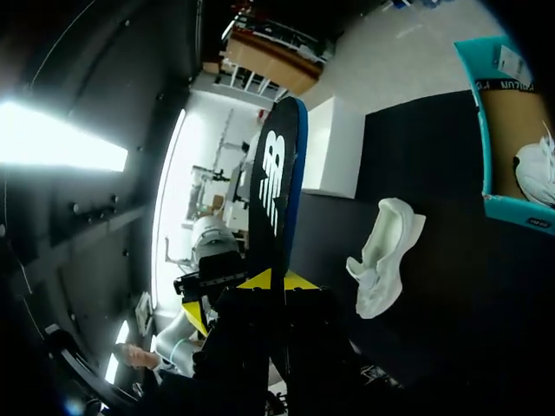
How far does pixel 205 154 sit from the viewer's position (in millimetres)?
4513

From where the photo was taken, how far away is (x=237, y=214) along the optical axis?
3866mm

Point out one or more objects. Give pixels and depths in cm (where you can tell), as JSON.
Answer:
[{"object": "black insole", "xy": [273, 185], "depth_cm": 12.5}, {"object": "teal shoebox", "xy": [485, 113]}, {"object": "white open box", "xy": [334, 146], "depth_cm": 48.8}, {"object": "white shoe", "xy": [381, 256]}]

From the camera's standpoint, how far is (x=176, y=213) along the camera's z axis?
174.99 inches

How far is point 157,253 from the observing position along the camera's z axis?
165.77 inches

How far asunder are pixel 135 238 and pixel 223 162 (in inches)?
135.11

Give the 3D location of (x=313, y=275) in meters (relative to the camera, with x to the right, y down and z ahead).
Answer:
(0.129, 0.265, 0.645)

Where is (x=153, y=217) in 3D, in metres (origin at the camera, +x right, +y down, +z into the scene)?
(-3.465, 0.348, 4.199)

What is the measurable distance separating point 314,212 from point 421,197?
0.452m

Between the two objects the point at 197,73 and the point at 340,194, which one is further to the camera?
the point at 197,73

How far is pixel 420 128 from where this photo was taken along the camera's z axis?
1.104ft

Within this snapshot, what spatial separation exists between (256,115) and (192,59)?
2.502 m

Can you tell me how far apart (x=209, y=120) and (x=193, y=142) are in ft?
2.469

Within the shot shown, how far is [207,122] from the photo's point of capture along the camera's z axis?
173.01 inches

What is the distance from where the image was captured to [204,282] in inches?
8.50

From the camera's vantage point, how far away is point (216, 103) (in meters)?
4.371

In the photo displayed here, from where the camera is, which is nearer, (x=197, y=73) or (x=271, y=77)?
(x=271, y=77)

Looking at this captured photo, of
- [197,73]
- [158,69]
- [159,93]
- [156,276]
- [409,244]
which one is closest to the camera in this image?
[409,244]
